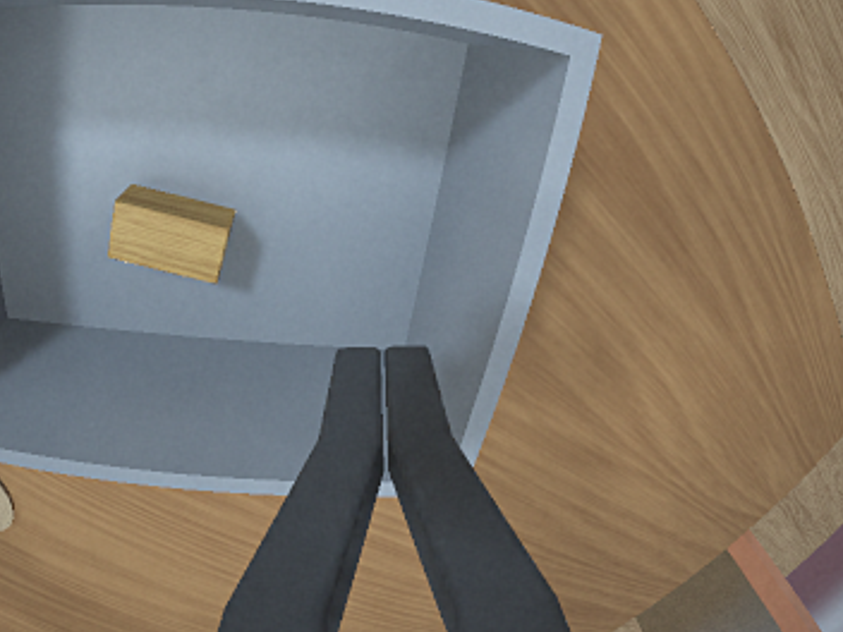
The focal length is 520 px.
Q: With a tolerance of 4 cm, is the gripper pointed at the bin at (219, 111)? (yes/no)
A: no
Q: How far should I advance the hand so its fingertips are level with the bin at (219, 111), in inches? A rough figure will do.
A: roughly 5 in
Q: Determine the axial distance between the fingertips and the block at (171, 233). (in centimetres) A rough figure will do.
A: roughly 9 cm
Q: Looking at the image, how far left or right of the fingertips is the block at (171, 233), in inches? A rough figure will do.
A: 3 in to the left
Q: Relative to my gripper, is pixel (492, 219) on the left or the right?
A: right
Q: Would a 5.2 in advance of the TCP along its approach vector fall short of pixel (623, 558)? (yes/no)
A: no
